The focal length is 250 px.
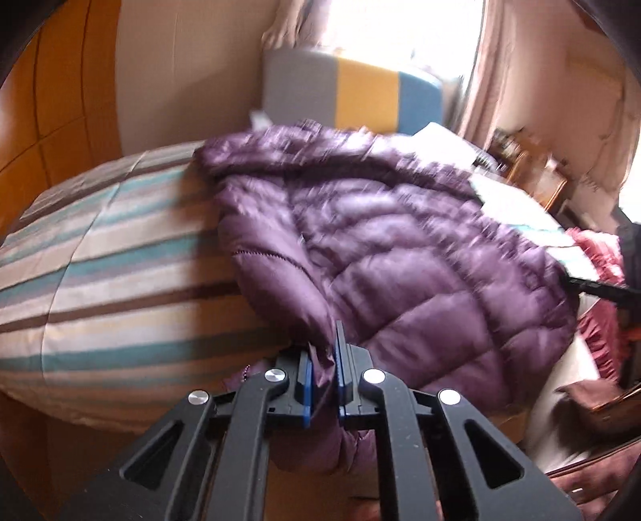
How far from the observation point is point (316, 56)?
0.90 meters

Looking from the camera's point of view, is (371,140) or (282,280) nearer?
(282,280)

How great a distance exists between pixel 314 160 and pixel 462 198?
272 mm

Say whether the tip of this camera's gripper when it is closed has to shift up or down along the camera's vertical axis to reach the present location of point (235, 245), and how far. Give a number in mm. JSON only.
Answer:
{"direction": "up", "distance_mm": 47}

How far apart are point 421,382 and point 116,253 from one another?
1.058 feet

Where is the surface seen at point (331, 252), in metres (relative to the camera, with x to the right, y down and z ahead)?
(0.009, -0.012, 0.215)

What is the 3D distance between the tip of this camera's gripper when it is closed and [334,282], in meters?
0.07

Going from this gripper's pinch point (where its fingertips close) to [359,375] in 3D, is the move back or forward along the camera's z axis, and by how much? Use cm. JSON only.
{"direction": "back", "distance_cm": 4.9}

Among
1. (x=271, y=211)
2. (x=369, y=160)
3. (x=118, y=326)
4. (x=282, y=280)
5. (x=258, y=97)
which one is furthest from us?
(x=258, y=97)

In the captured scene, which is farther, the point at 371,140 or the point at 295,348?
the point at 371,140

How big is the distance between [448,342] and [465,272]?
85 millimetres

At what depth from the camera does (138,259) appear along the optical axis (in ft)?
0.66

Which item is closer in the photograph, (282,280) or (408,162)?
(282,280)

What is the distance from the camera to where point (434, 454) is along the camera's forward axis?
53 millimetres

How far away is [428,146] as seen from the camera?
0.91 m

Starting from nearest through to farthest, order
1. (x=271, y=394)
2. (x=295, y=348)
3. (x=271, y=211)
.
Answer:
(x=271, y=394)
(x=295, y=348)
(x=271, y=211)

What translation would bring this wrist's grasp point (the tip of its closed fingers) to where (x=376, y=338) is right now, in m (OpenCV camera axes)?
(0.040, 0.017, 0.037)

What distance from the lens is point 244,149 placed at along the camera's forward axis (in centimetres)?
31.8

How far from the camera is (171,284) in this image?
0.19 meters

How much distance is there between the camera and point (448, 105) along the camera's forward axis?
141.0 cm

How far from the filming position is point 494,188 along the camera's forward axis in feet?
1.79

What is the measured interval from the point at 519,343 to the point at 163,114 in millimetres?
1799

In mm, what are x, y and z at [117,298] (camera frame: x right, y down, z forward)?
(-185, 30, 165)

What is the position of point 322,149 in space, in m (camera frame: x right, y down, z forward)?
(0.003, -0.166, 0.323)

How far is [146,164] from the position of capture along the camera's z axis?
38.7 centimetres

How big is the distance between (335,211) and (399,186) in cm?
13.9

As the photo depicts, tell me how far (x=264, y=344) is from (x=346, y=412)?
0.363ft
